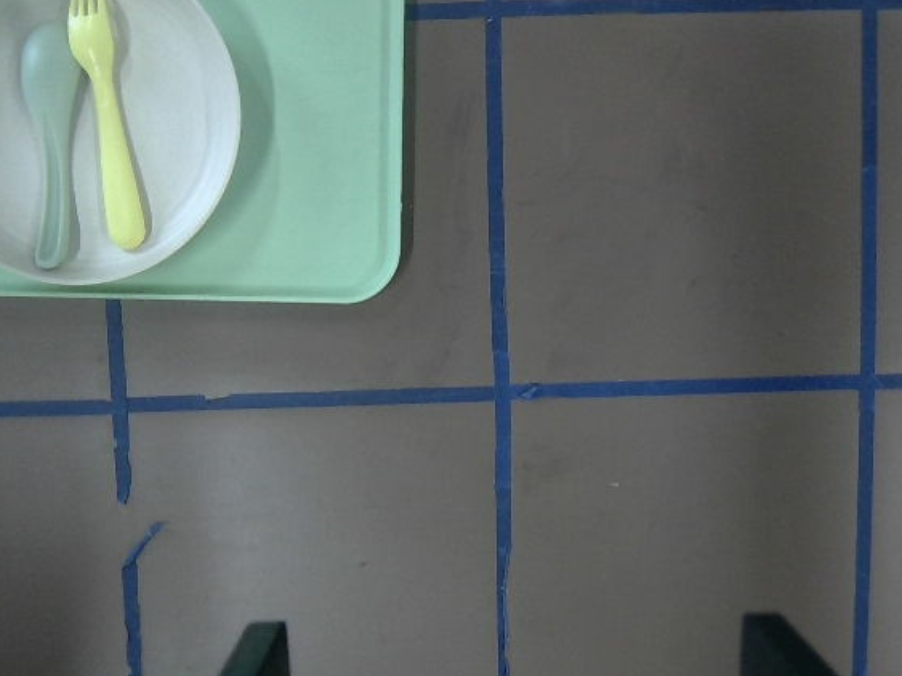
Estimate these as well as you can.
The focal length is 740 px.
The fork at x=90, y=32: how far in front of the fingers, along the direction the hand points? Ignoring sideways offset, the fork at x=90, y=32 is ahead of the fingertips along the tool axis by 30.0 cm.
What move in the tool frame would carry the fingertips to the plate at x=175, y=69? Using the gripper's own axes, the move from the fingertips to the plate at x=175, y=69 is 18.6 cm to the left, 20.8 cm up and 31.5 cm forward.
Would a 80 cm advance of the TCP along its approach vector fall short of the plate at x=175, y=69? nope
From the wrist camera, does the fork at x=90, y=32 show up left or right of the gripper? To grasp the fork at x=90, y=32, the jaws have to slide left.
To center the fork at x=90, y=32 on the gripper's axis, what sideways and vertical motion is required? The in-plane displacement from the gripper axis to the fork at x=90, y=32 amounts to 23.0 cm to the left and 22.6 cm up.
